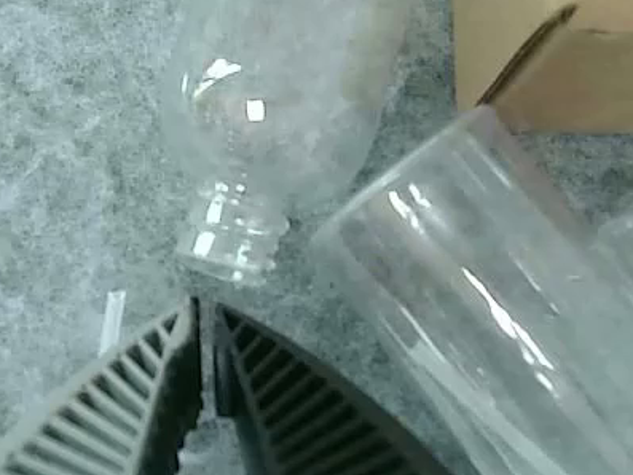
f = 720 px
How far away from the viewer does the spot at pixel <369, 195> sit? 155 millimetres
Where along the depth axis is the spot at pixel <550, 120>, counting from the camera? 164 millimetres
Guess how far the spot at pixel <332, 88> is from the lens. 165 millimetres
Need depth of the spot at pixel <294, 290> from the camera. 155 millimetres
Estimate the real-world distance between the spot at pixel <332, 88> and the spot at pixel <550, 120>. 49 millimetres
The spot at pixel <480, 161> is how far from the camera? 159 millimetres
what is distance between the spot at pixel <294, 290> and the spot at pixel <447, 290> 32 millimetres
